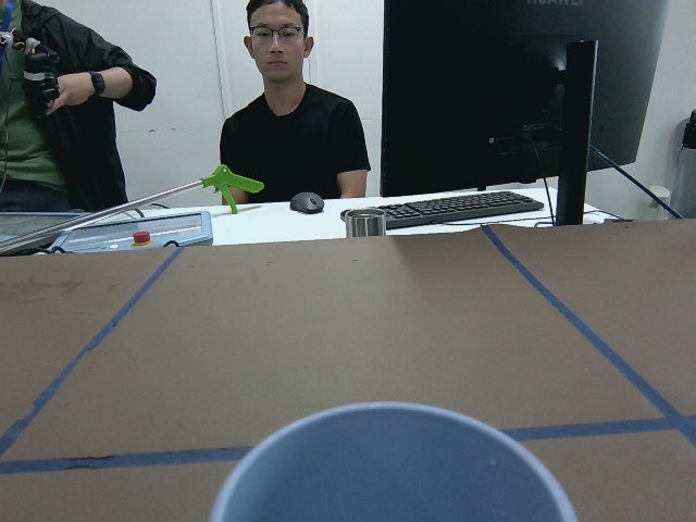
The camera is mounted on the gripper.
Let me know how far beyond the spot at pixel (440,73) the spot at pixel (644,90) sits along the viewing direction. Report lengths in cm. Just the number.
16.3
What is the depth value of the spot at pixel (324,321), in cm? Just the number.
44.1
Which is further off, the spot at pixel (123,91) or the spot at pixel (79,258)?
spot at pixel (123,91)
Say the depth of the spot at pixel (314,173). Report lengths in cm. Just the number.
151.2
